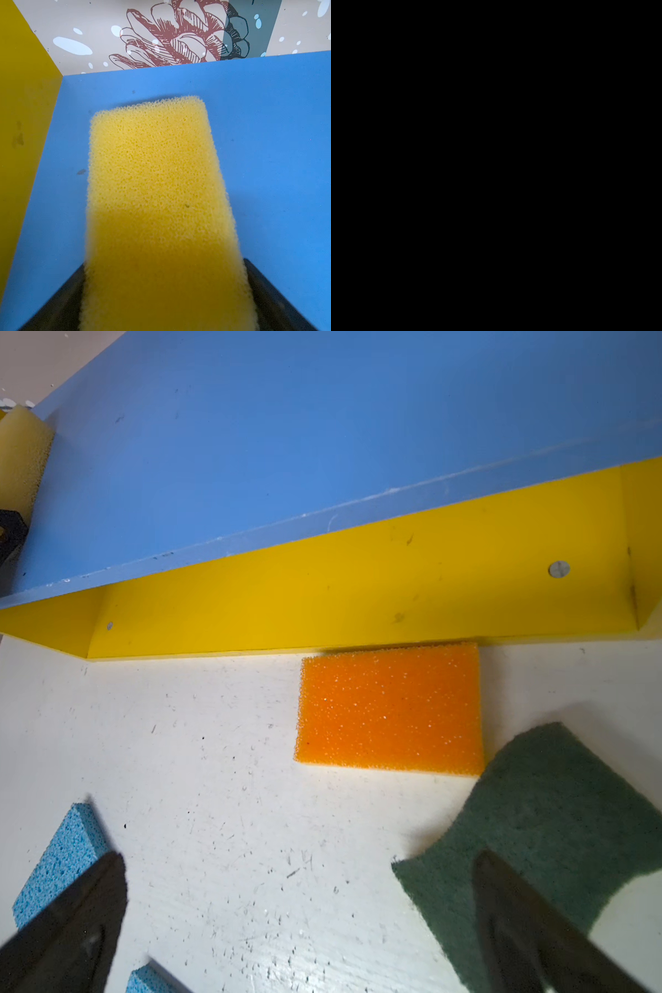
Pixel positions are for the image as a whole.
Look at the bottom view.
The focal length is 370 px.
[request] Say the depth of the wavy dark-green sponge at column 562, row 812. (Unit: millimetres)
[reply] Its depth is about 179 mm.
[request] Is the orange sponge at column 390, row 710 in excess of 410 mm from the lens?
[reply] Nope
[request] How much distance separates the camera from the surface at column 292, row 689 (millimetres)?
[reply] 289 mm from the camera.
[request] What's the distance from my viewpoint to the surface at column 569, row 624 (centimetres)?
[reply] Approximately 20.9 cm.
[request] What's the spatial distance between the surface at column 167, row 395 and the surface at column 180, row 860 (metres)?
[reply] They're about 0.307 m apart.
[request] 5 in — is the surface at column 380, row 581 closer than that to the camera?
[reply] Nope
